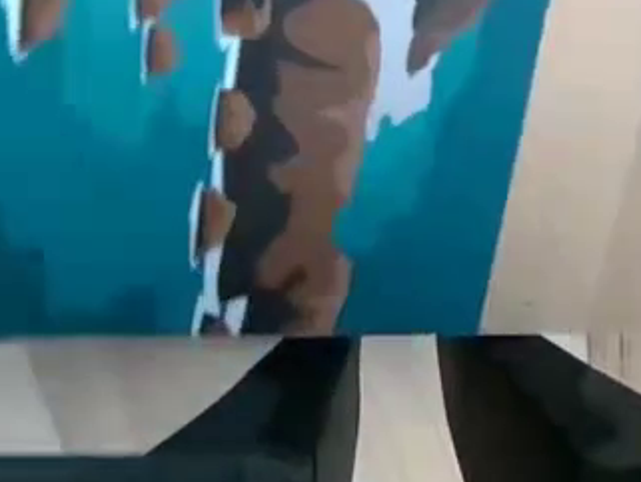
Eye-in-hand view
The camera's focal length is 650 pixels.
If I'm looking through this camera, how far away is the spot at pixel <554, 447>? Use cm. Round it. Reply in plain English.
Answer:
I'd say 6cm.
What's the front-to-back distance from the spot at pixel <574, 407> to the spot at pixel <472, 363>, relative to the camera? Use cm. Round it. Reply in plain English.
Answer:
The gap is 2cm.
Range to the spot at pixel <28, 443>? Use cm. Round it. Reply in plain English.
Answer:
I'd estimate 11cm.
